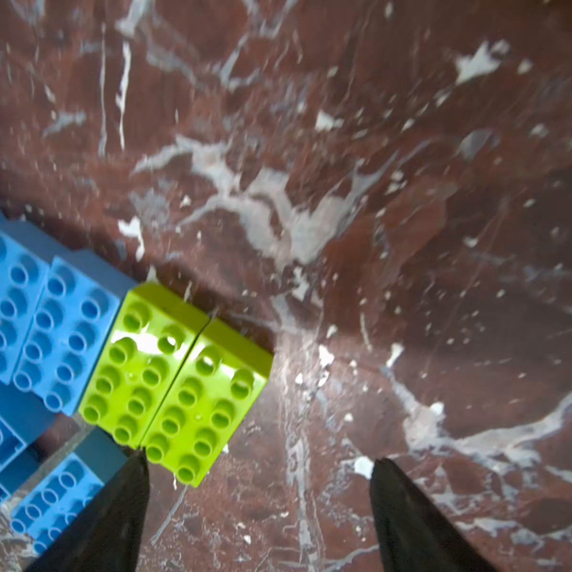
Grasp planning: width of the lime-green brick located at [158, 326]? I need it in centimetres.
The true width of the lime-green brick located at [158, 326] is 3.1 centimetres.

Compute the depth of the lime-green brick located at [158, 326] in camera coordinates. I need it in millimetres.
The depth of the lime-green brick located at [158, 326] is 131 millimetres.

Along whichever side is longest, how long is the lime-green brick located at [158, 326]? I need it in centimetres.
The estimate for the length of the lime-green brick located at [158, 326] is 6.8 centimetres.

